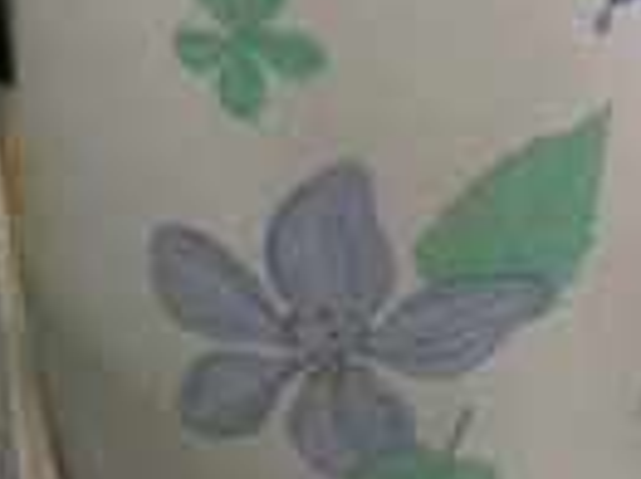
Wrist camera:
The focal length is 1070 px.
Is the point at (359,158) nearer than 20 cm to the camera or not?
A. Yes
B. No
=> A.
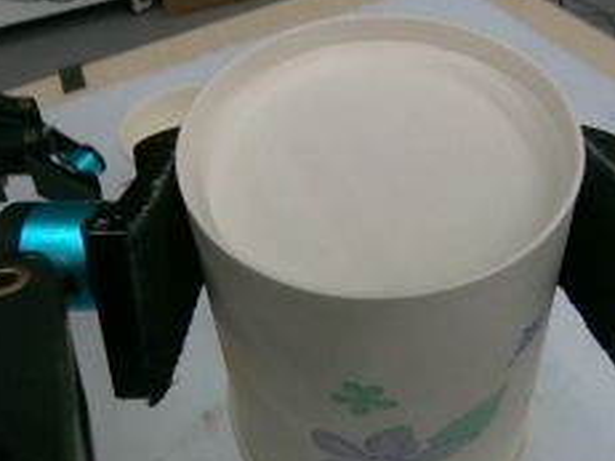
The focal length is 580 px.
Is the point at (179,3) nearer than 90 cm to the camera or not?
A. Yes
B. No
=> B.
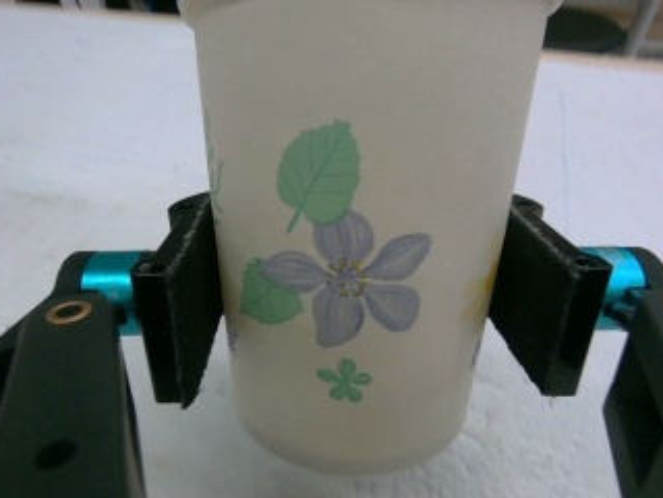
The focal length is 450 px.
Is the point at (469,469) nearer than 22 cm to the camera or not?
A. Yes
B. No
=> A.
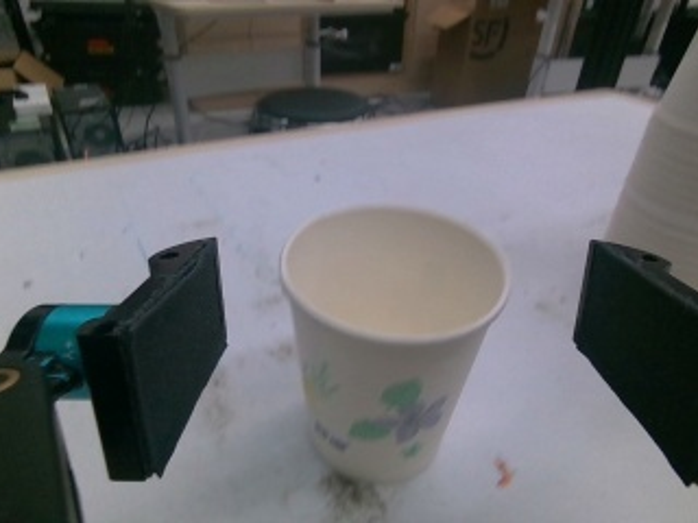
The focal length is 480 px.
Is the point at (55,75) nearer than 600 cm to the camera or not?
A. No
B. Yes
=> B.
